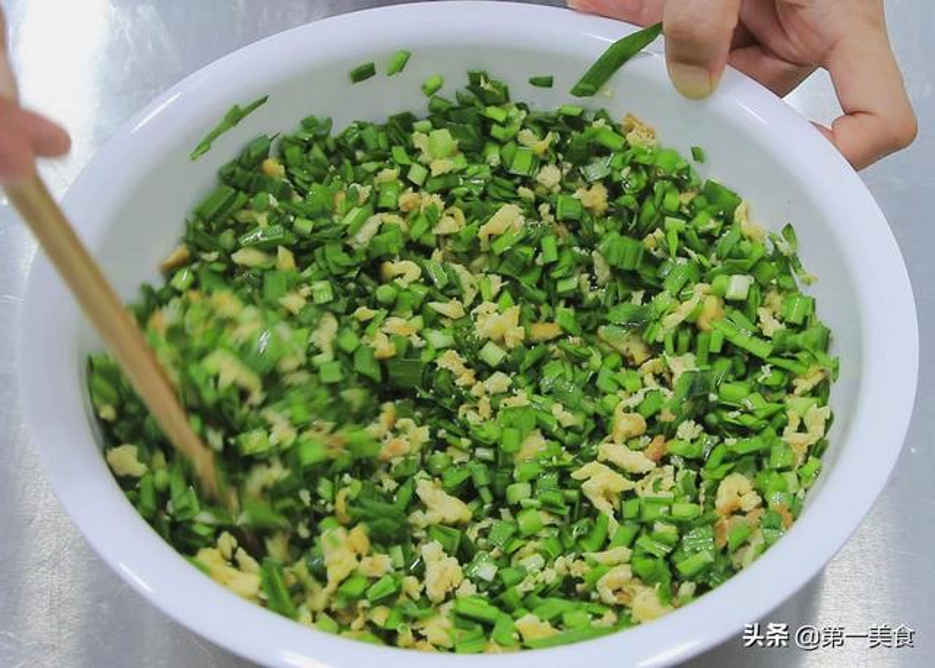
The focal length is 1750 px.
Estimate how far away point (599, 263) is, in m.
0.607
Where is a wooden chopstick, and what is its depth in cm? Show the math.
Location: (116, 325)
Opposite edges: (19, 181), (233, 509)
Size in the image = sqrt((233 - 19)^2 + (509 - 181)^2) = 392 px
True size ≈ 11.0 cm
Depth = focal length * true size / size in the image = 1750 * 11.0 / 392 = 49.1 cm
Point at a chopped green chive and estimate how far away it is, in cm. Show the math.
Location: (614, 60)
Opposite edges: (571, 94), (661, 24)
Size in the image = sqrt((661 - 571)^2 + (94 - 24)^2) = 114 px
True size ≈ 3.9 cm
Depth = focal length * true size / size in the image = 1750 * 3.9 / 114 = 59.9 cm
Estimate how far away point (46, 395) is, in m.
0.543
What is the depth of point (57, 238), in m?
0.472
